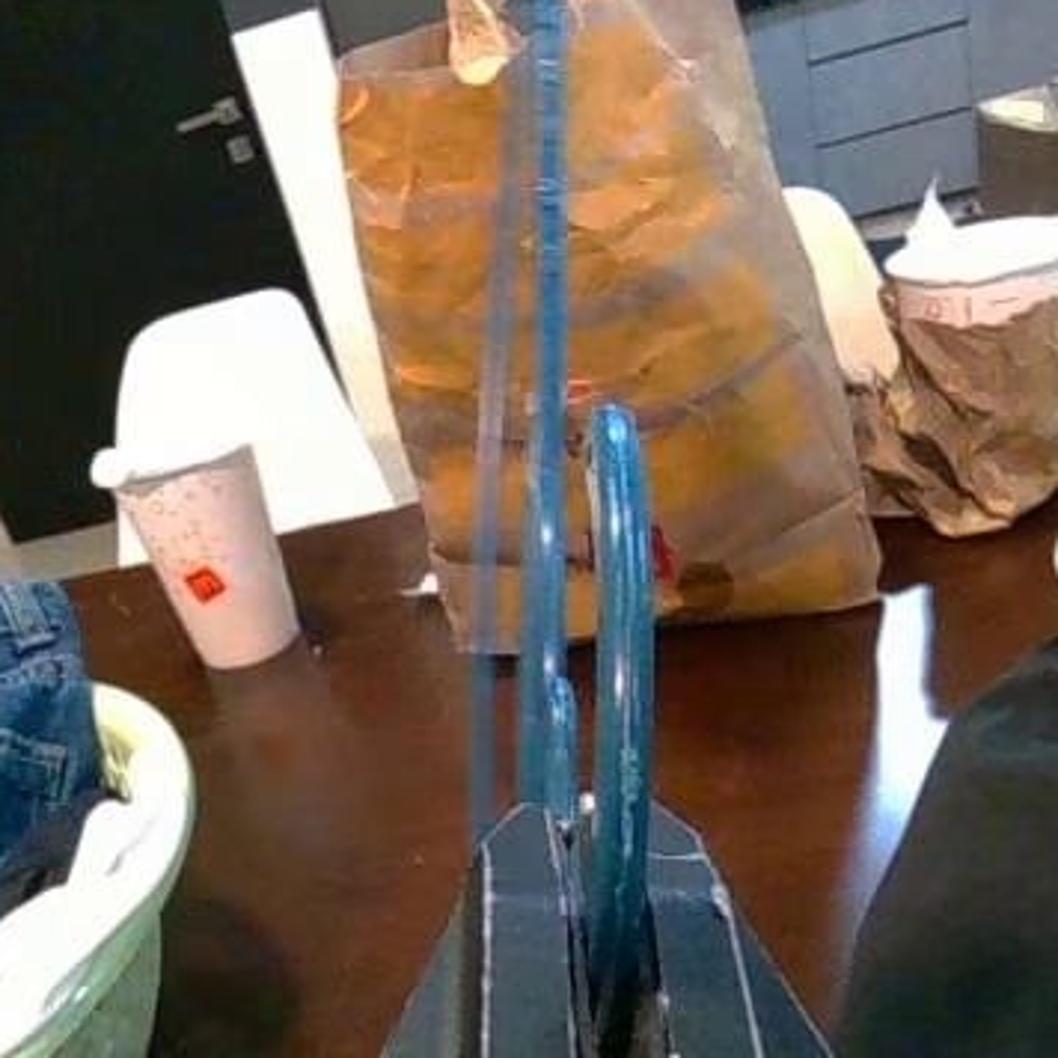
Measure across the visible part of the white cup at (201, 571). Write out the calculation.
Actual size: about 11.3 cm
Endpoints: (174, 471), (227, 666)
Size in the image = sqrt((227 - 174)^2 + (666 - 471)^2) = 202 px
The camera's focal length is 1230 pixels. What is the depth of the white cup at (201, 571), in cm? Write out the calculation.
Distance = focal length * actual size / size in the image = 1230 * 11.3 / 202 = 68.8 cm
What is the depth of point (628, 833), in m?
0.083
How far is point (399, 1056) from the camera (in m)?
0.077
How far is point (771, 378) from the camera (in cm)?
48.2
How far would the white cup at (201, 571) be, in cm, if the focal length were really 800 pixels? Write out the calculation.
Distance = focal length * actual size / size in the image = 800 * 11.3 / 202 = 44.8 cm
